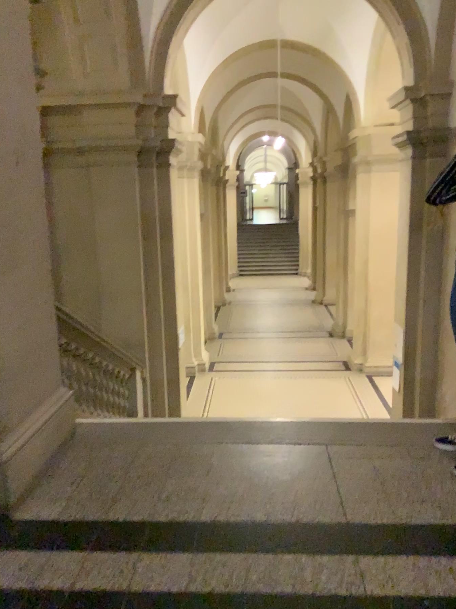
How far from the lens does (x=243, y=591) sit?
1817 mm

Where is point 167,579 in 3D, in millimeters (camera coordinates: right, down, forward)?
(-212, 953, 1873)

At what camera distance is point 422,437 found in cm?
287

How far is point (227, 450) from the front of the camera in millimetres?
2816

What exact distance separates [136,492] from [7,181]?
1490 millimetres

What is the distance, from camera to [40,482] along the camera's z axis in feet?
8.19

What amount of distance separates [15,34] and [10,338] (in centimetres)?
138

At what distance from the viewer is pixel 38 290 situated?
8.74 ft

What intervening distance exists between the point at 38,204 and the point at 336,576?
83.0 inches

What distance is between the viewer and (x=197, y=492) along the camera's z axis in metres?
2.41

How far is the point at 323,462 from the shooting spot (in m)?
2.67

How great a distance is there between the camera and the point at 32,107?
2.65m

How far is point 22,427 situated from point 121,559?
0.82 metres

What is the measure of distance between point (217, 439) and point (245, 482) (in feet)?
1.52

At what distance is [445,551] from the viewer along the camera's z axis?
1.98 metres

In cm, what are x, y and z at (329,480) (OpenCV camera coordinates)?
(47, 81, 249)

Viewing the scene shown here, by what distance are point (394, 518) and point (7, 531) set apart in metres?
1.53

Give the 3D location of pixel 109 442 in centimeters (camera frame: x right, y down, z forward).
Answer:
(-64, 74, 290)
